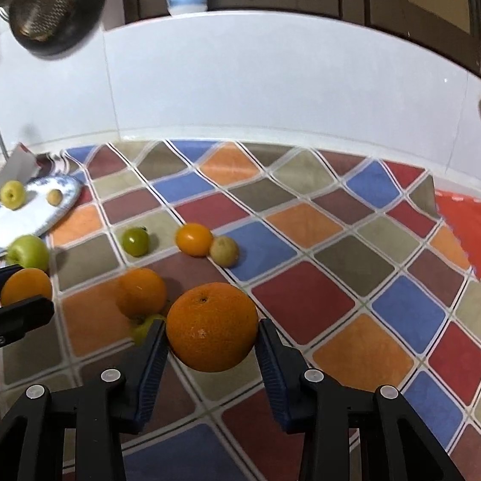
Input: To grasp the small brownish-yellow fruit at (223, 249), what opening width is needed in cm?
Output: Somewhere near 2.6 cm.
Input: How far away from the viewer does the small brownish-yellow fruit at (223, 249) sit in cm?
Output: I'd say 22.3 cm.
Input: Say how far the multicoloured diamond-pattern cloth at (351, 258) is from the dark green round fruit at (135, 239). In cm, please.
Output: Roughly 21.2 cm.
